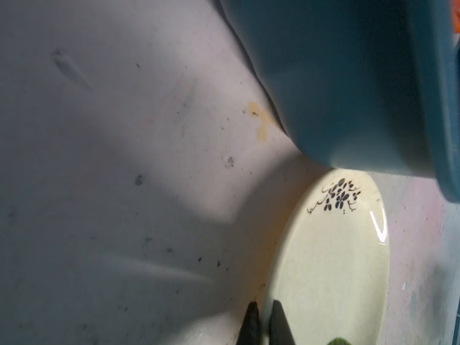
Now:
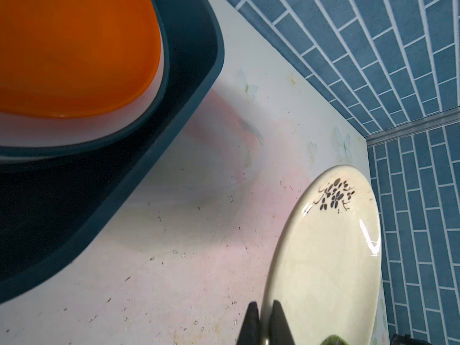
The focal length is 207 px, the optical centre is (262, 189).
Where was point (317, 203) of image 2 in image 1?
moved
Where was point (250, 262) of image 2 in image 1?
[405, 245]
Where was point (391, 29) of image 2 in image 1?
out of view
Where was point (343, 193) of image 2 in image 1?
moved
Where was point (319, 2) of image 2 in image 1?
out of view
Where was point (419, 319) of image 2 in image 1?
out of view
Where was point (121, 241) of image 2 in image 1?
hidden
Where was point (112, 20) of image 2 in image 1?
out of view
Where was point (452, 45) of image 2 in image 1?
out of view
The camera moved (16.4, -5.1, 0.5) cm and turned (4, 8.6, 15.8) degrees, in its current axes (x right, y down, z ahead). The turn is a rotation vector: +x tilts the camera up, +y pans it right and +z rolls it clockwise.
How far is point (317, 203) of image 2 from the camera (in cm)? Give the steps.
Same point in image 1: it moved, so can't triangulate
Depth by eye ≈ 12.4 cm
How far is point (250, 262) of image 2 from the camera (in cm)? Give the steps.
Same point in image 1: (405, 245)
Lens distortion: small, but non-square pixels can throw off triangulation
Depth by eye ≈ 26.9 cm
